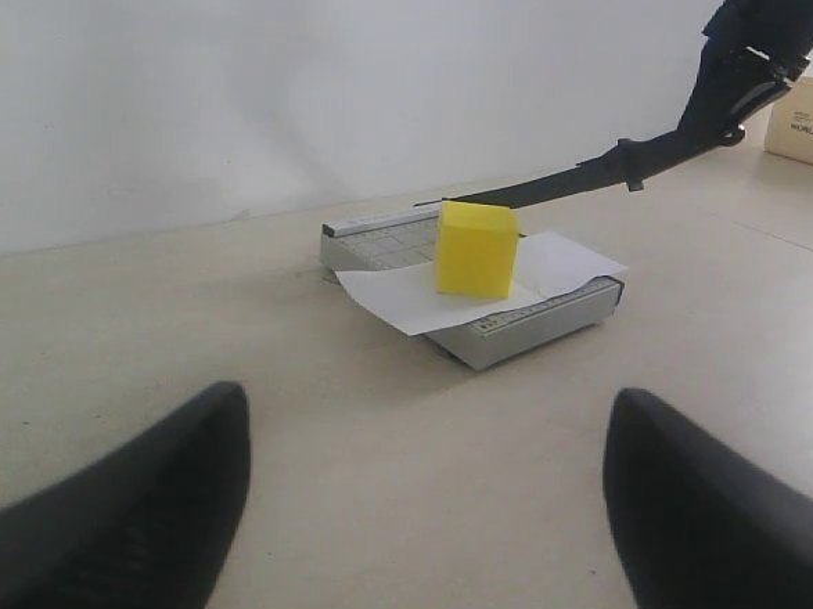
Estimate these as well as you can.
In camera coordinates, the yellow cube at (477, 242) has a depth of 0.534 m.
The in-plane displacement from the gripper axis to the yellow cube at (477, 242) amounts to 0.042 m to the right and 0.089 m down.
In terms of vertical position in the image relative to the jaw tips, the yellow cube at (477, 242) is further up.
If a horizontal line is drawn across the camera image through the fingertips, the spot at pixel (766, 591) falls below it.
